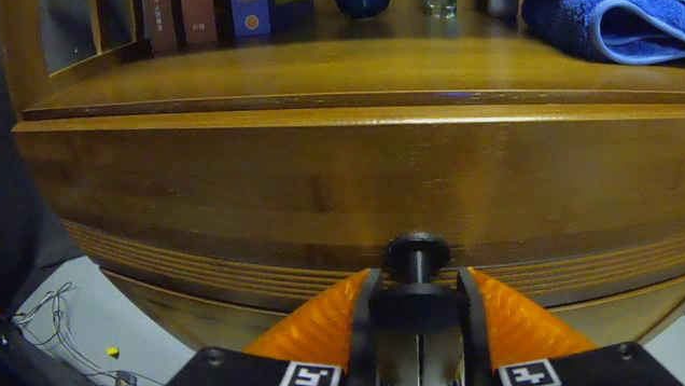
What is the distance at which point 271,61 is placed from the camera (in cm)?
17.4

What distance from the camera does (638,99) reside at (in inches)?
3.72

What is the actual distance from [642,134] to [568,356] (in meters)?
0.092

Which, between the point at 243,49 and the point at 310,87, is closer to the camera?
the point at 310,87

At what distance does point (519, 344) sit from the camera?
3.32 inches

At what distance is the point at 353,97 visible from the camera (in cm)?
11.7

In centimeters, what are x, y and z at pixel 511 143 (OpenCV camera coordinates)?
(5.4, -1.7, 10.3)

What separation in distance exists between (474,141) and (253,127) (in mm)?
73

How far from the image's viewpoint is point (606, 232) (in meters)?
0.121

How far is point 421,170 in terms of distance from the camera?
0.115m

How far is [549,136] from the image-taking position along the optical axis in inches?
3.88

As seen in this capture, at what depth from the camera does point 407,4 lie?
1.235 ft

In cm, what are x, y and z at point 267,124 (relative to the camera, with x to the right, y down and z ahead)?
(-2.6, -2.5, 11.5)

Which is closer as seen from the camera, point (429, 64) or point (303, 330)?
point (303, 330)

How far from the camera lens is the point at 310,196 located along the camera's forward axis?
130 mm

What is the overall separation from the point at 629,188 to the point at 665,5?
12.3 cm

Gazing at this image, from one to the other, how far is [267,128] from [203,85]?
0.200 ft

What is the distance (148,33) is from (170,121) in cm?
23.9

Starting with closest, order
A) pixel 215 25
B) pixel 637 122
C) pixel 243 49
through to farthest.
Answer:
pixel 637 122
pixel 243 49
pixel 215 25

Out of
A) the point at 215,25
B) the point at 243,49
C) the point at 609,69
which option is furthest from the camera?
the point at 215,25

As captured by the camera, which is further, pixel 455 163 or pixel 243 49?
pixel 243 49

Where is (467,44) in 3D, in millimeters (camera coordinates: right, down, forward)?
(70, -96, 175)

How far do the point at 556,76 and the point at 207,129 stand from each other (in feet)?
0.454
